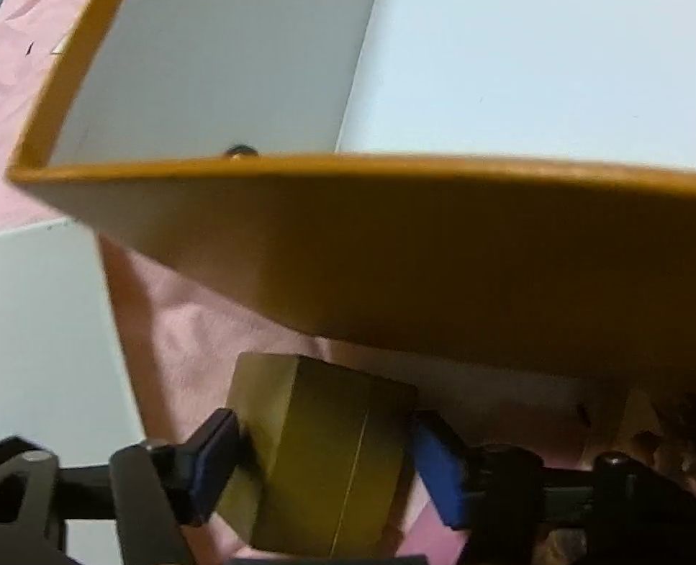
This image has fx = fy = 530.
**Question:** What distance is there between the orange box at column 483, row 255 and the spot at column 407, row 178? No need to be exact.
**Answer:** Looks like 2 cm.

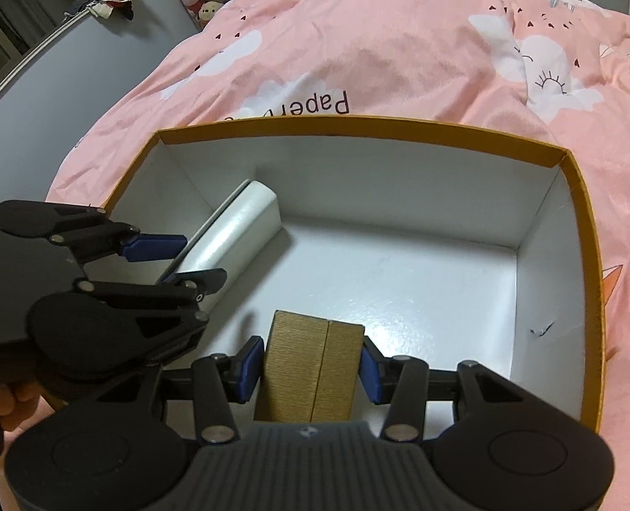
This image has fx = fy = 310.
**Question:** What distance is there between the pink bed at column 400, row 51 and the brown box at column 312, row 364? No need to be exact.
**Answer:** Looks like 29 cm.

